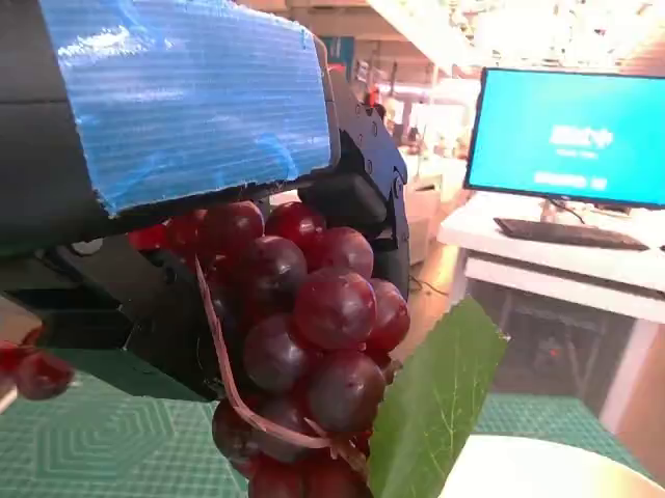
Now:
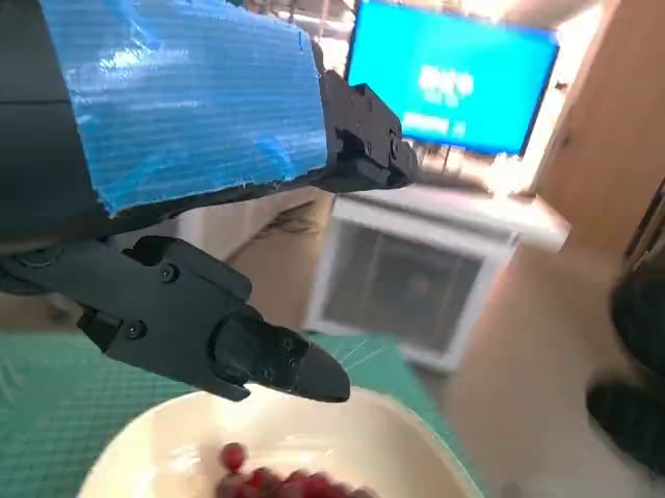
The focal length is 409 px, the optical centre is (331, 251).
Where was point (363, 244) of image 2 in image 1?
[493, 302]
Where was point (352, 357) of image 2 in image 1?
[536, 418]
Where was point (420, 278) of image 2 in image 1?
[557, 340]
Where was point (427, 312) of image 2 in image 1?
[567, 379]
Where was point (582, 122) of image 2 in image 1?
out of view
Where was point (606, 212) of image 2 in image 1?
out of view
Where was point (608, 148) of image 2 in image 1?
out of view
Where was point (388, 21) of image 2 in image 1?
[515, 85]
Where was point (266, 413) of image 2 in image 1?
[484, 465]
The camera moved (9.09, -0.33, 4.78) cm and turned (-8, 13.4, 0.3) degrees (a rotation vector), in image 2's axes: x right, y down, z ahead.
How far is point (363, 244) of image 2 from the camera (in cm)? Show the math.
In image 1: (493, 302)
Lens distortion: small
With the camera's turn undone = (493, 302) rotated by (8, -13.4, -0.3) degrees = (389, 242)
Disparity in x = 389 − 363 = 26 px
Pixels from centre = 389 − 331 = 58 px
Depth = (focal length × move right − pixels from centre × move ahead) ÷ disparity = (409 × 9.09 − 58 × 4.78) ÷ 26 = (3717.81 − 277.24) ÷ 26 = 3440.57 ÷ 26 = 132.3 cm
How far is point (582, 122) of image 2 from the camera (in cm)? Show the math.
In image 1: out of view, so can't triangulate
Depth by eye ≈ 282.6 cm
